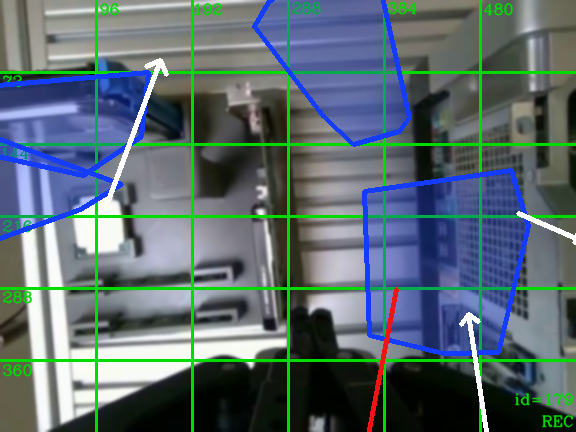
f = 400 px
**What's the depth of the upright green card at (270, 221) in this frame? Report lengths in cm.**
27.2

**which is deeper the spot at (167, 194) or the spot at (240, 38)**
spot at (240, 38)

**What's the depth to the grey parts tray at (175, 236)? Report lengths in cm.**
34.5

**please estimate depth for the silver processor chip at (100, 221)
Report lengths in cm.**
33.2

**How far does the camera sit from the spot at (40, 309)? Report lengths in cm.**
35.3

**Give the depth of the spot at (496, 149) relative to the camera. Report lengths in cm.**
23.9

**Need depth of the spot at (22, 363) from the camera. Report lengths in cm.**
122.9

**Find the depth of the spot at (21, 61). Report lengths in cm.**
34.5

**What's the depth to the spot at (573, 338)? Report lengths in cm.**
19.1

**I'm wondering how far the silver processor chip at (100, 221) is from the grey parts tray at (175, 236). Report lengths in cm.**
6.4

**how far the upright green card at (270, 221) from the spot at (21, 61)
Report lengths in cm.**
27.9

